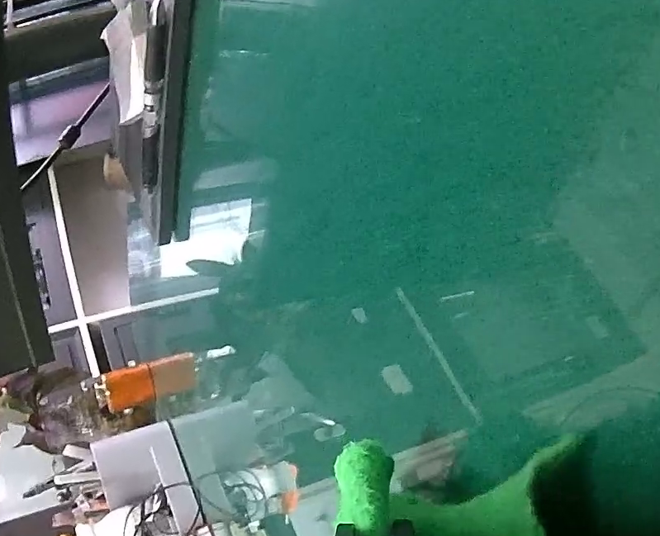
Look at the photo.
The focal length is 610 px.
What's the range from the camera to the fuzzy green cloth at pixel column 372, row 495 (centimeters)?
13.7 cm

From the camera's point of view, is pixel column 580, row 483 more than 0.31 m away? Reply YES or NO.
NO

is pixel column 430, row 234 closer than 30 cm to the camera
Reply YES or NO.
YES

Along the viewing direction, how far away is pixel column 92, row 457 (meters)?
0.603 m

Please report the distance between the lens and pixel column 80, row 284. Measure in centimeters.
164.3 cm

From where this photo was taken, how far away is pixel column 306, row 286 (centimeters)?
24.3 cm

